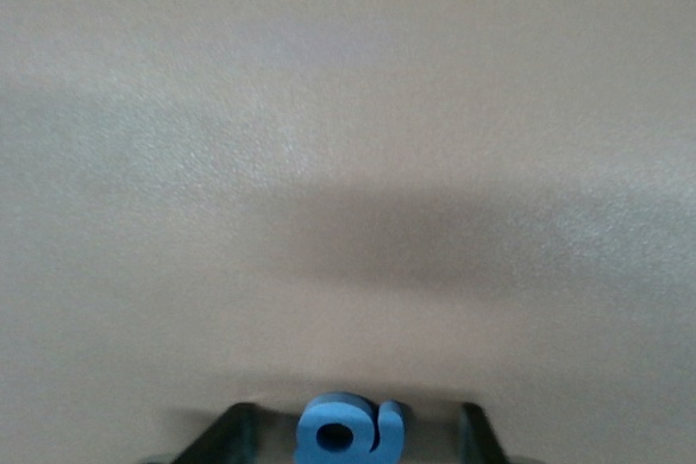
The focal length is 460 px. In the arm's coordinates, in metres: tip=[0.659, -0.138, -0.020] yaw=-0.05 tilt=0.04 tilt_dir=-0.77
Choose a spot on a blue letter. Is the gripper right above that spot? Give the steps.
Blue letter: at (349, 434)
Where the gripper would land: (355, 434)
Error right in the picture ≈ -0.001 m
Error up in the picture ≈ 0.008 m
Picture right, in the arm's axes = (cos(yaw), sin(yaw)) = (cos(-0.05), sin(-0.05)) = (0.999, -0.050)
Picture up, in the arm's axes = (-sin(yaw), cos(yaw)) = (0.050, 0.999)
Move = error right * picture right + error up * picture up = -0.001 * (0.999, -0.050) + 0.008 * (0.050, 0.999) = (-0.001, 0.008) m
New position = tip + move = (0.659, -0.138) + (-0.001, 0.008) = (0.658, -0.130) m
Distance to move = sqrt((-0.001)^2 + 0.008^2) = 0.008 m
Lined up (within 0.02 m)? 0.008 < 0.02, so yes
